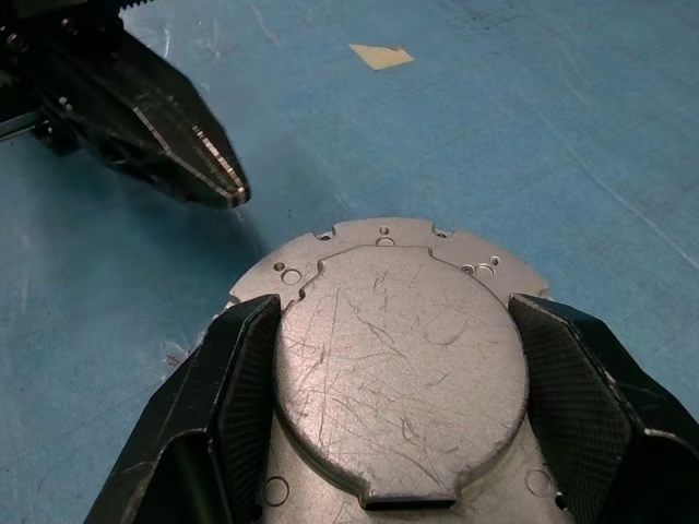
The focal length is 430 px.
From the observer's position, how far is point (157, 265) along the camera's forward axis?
157 mm

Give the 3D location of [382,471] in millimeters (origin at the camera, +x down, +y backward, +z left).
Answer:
(35, -73, -6)

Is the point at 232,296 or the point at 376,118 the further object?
the point at 376,118

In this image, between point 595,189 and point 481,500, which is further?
point 595,189

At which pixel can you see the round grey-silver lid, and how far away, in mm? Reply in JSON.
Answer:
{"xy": [399, 367], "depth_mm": 85}

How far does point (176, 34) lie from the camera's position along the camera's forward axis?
24.0 centimetres

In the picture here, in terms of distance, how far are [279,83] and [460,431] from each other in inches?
7.55

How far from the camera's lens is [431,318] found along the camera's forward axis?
3.65 inches

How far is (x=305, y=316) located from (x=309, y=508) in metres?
0.037

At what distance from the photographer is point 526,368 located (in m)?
0.086

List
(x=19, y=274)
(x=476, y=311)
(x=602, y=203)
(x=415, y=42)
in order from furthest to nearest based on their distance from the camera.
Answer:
(x=415, y=42)
(x=602, y=203)
(x=19, y=274)
(x=476, y=311)

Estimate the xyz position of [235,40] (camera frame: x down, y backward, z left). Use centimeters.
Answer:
(-12.5, -23.6, 6.1)

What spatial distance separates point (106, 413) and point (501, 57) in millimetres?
251

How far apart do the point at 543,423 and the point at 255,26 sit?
0.820 feet

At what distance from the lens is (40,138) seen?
13.6 cm

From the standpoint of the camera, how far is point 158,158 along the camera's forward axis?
0.106 metres

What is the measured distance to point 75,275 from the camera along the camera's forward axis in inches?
6.10

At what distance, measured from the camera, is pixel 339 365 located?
8.6 cm
